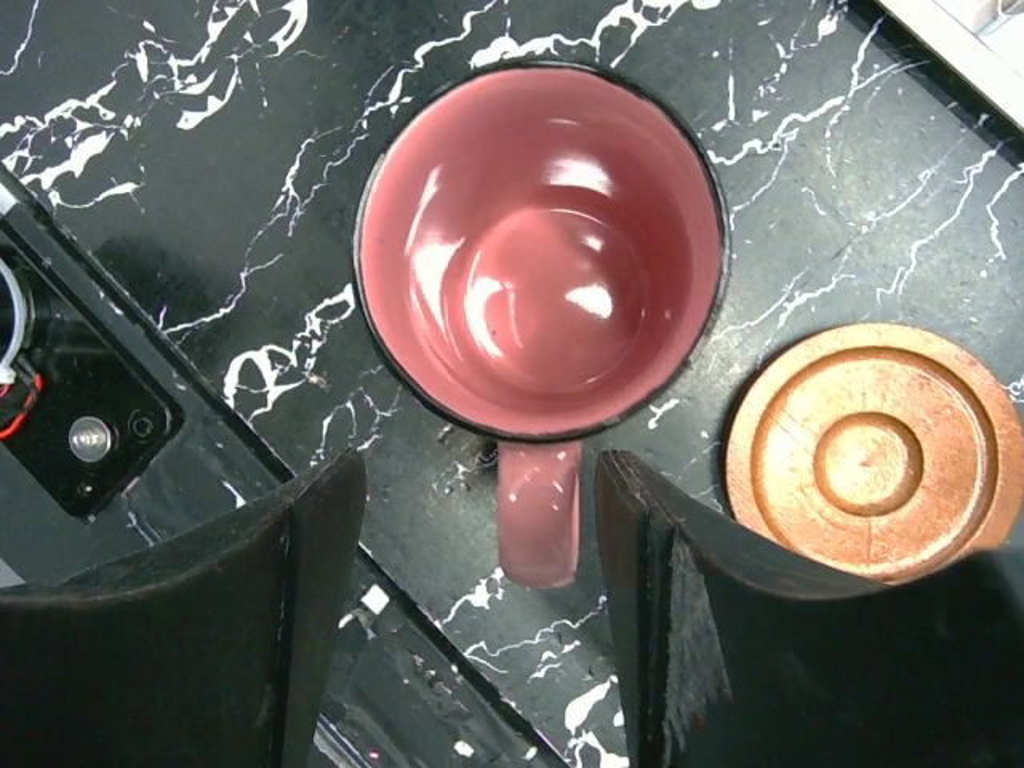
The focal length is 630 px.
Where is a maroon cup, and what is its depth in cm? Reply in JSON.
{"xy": [541, 224], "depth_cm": 17.0}
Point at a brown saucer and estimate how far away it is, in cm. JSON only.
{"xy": [876, 448], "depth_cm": 24.2}
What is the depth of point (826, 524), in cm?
24.3
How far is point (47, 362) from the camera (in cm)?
28.0
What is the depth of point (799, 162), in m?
0.246
